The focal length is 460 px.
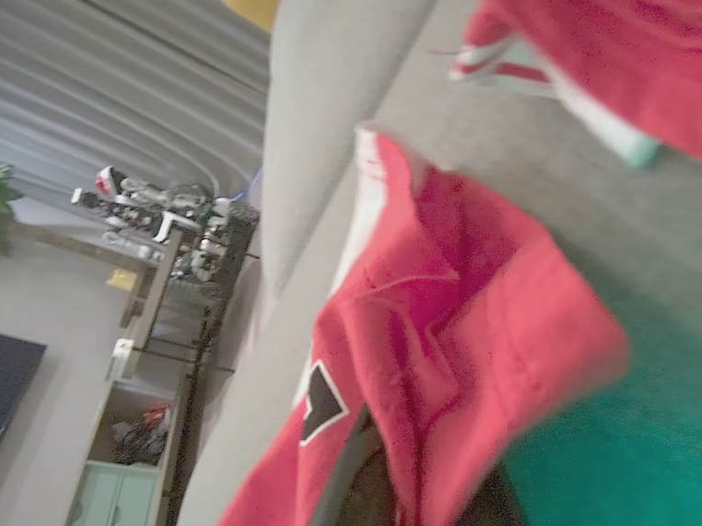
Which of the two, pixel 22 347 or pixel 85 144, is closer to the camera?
pixel 22 347

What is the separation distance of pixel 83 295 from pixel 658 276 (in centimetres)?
342.9

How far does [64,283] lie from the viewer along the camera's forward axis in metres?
3.062

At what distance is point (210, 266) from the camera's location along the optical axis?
287.6 cm

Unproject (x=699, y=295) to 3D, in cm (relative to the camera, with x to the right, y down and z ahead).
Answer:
(7.7, 0.7, 9.1)

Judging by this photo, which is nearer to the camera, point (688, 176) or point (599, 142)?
point (688, 176)

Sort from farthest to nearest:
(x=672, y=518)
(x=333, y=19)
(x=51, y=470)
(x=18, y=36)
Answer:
(x=18, y=36) → (x=51, y=470) → (x=333, y=19) → (x=672, y=518)

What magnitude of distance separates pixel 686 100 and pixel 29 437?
2.860m

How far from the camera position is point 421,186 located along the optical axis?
0.124 meters

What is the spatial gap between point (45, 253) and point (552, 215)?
11.991ft

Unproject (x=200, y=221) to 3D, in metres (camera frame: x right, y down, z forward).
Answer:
(-0.862, -0.237, 2.797)

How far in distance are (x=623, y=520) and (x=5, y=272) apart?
3.558 m

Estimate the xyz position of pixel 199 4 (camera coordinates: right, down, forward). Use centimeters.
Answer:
(-91.7, -158.6, 297.8)

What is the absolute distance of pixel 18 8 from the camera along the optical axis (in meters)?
2.943

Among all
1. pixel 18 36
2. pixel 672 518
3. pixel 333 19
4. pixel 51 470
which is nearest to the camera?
pixel 672 518

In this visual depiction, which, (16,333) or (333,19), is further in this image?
(16,333)

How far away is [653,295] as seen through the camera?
10.0 centimetres

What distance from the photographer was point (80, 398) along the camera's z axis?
8.352 ft

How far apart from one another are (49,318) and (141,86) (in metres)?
1.590

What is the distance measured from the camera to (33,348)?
2.615 metres

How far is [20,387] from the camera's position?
2427 millimetres

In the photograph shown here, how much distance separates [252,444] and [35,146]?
3.806 meters

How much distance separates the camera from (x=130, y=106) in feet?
10.885
